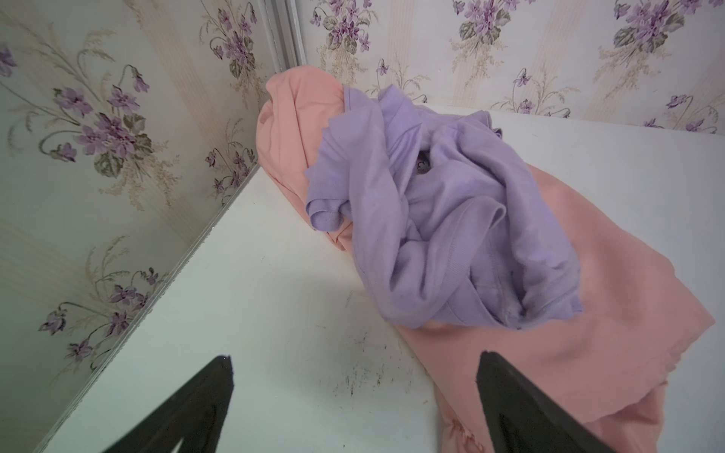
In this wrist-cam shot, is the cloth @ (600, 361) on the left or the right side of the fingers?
right
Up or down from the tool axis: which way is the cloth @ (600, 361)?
down
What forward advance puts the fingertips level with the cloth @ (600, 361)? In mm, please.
45mm
